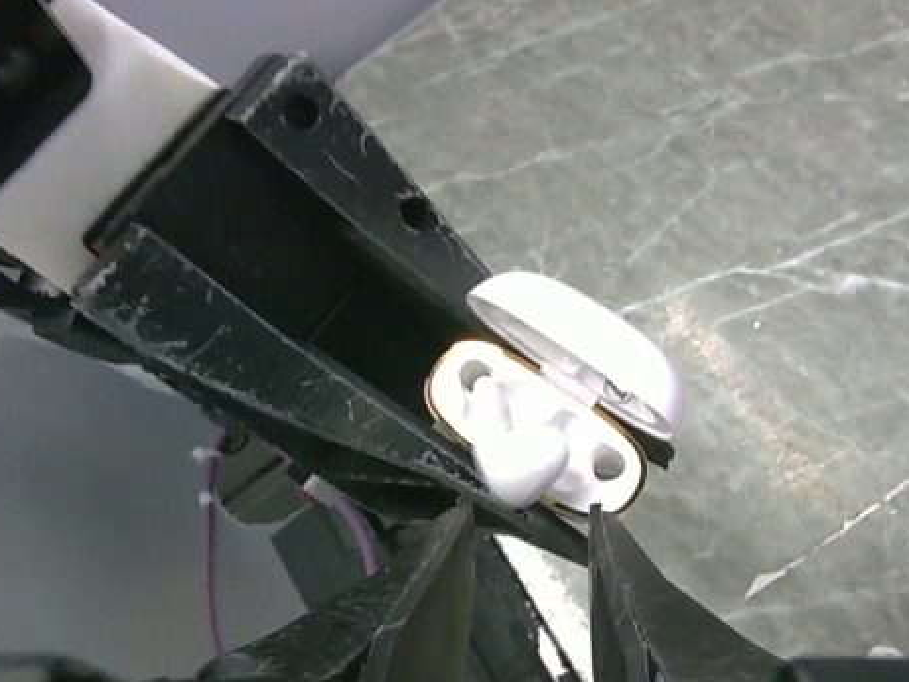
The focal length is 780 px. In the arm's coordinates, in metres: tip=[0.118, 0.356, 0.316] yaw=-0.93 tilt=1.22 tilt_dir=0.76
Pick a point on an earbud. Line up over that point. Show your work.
Earbud: pixel (521, 460)
Spot straight below the gripper: (565, 550)
Offset right in the picture ≈ -0.001 m
Offset up in the picture ≈ 0.015 m
Picture right, in the arm's axes = (cos(yaw), sin(yaw)) = (cos(-0.93), sin(-0.93)) = (0.598, -0.802)
Picture up, in the arm's axes = (-sin(yaw), cos(yaw)) = (0.802, 0.598)
Move = offset right × picture right + offset up × picture up = -0.001 × (0.598, -0.802) + 0.015 × (0.802, 0.598) = (0.011, 0.010) m
Target = tip + move = (0.118, 0.356) + (0.011, 0.010) = (0.129, 0.366) m
Distance to move = √(0.011² + 0.010²) = 0.015 m
Already lined up (within 0.02 m)? 0.015 < 0.02, so yes
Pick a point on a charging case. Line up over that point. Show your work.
Charging case: pixel (582, 375)
Spot straight below the gripper: (565, 550)
Offset right in the picture ≈ 0.009 m
Offset up in the picture ≈ 0.035 m
Picture right, in the arm's axes = (cos(yaw), sin(yaw)) = (cos(-0.93), sin(-0.93)) = (0.598, -0.802)
Picture up, in the arm's axes = (-sin(yaw), cos(yaw)) = (0.802, 0.598)
Move = offset right × picture right + offset up × picture up = 0.009 × (0.598, -0.802) + 0.035 × (0.802, 0.598) = (0.033, 0.014) m
Target = tip + move = (0.118, 0.356) + (0.033, 0.014) = (0.151, 0.370) m
Distance to move = √(0.033² + 0.014²) = 0.036 m
Already lined up (within 0.02 m)? 0.036 ≥ 0.02, so no
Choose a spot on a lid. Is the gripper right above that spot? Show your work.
Lid: pixel (572, 336)
Spot straight below the gripper: (565, 550)
Offset right in the picture ≈ 0.009 m
Offset up in the picture ≈ 0.039 m
Picture right, in the arm's axes = (cos(yaw), sin(yaw)) = (cos(-0.93), sin(-0.93)) = (0.598, -0.802)
Picture up, in the arm's axes = (-sin(yaw), cos(yaw)) = (0.802, 0.598)
Move = offset right × picture right + offset up × picture up = 0.009 × (0.598, -0.802) + 0.039 × (0.802, 0.598) = (0.037, 0.016) m
Target = tip + move = (0.118, 0.356) + (0.037, 0.016) = (0.155, 0.372) m
Distance to move = √(0.037² + 0.016²) = 0.040 m
Lined up (within 0.02 m)? 0.040 ≥ 0.02, so no
